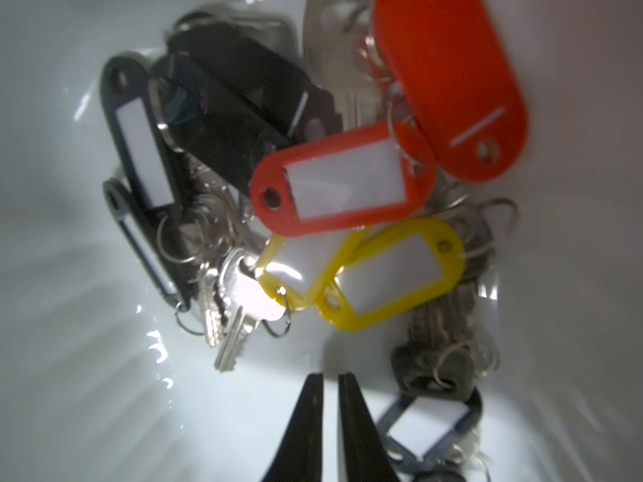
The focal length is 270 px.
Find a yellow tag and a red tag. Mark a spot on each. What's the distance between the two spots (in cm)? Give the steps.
Yellow tag: pixel (405, 266), depth ≈ 7.8 cm
Red tag: pixel (440, 49), depth ≈ 6.1 cm
Difference in the image plane ≈ 4.7 cm
Depth difference = 7.8 - 6.1 = 1.7 cm
Total distance = sqrt(difference in the image plane^2 + depth difference^2) = sqrt(4.7^2 + 1.7^2) = 5.0 cm
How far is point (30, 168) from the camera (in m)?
0.08
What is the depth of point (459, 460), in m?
0.10
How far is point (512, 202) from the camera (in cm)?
7.0
